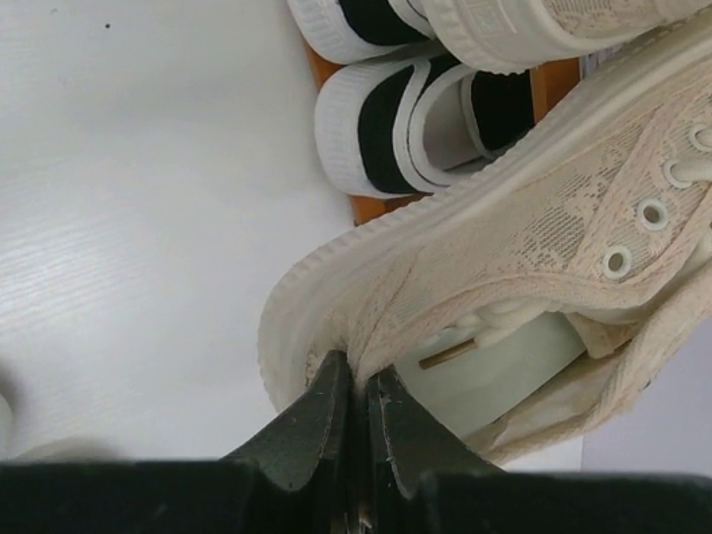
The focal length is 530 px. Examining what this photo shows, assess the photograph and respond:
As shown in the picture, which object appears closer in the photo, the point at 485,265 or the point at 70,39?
the point at 485,265

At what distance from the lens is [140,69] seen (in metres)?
0.29

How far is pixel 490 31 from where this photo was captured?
16.0 cm

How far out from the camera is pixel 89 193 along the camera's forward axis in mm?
295

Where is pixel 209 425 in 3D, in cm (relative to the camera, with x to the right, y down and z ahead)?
(-10.4, 11.3, 37.4)

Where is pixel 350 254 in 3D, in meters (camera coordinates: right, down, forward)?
(-0.001, -0.003, 0.144)

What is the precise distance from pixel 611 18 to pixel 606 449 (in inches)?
21.67

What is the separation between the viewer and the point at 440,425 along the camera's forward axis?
8.9cm

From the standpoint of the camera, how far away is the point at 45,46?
0.27 meters

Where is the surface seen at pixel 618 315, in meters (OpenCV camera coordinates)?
(0.069, 0.013, 0.135)

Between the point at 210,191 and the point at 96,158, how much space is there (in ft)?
0.21

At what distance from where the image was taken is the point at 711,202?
0.12 meters

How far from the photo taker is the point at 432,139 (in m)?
0.25

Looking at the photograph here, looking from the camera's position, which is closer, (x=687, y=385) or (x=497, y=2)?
(x=497, y=2)

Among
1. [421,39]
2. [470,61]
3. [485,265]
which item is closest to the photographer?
[485,265]

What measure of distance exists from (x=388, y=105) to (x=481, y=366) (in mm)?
157

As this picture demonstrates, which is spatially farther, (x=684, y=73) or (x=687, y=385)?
(x=687, y=385)

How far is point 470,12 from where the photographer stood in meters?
0.16

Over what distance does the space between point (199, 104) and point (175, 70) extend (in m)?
0.02

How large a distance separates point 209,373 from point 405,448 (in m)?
0.31

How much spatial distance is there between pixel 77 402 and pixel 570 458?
528 millimetres

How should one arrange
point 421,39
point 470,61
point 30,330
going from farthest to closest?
1. point 30,330
2. point 421,39
3. point 470,61

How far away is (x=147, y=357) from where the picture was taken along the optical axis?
0.34 m
